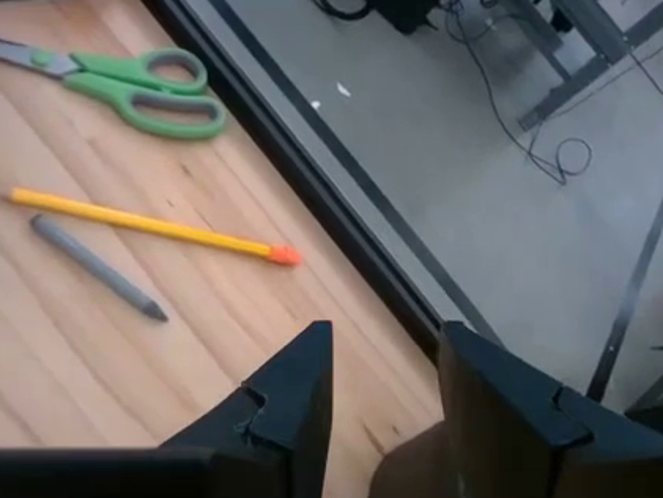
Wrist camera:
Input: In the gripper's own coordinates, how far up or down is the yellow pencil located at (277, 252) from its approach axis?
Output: For the arm to point straight at the yellow pencil located at (277, 252), its up/down shift in the gripper frame is 2.5 inches down.
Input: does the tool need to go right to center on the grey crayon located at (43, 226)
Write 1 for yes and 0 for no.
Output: 0
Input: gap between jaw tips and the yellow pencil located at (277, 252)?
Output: About 9.5 inches from the yellow pencil located at (277, 252).
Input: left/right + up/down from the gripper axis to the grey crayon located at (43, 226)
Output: Aligning the claw with the grey crayon located at (43, 226) in the tool frame takes 6.7 inches left and 1.0 inches down.
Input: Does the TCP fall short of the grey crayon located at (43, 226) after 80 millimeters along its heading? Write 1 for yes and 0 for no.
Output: 1
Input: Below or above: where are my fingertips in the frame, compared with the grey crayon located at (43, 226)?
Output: The fingertips appear below the grey crayon located at (43, 226) in the frame.
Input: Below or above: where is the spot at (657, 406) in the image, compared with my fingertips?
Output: The spot at (657, 406) appears below the fingertips in the image.
